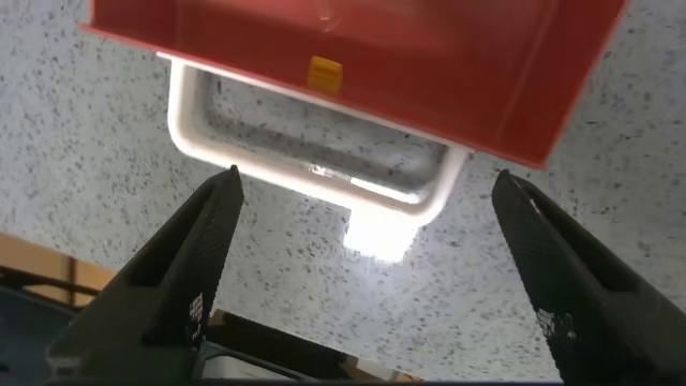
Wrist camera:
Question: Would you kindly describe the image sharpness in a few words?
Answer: Slightly soft and blurry

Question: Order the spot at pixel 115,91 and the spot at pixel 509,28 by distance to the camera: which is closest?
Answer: spot at pixel 509,28

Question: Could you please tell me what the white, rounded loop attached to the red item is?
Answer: It is a handle.

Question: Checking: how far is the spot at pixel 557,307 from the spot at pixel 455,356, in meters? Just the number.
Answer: 0.176

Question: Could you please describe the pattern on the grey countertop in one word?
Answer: Speckled

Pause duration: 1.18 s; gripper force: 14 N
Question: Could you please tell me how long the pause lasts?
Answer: The pause lasts 1.18 s.

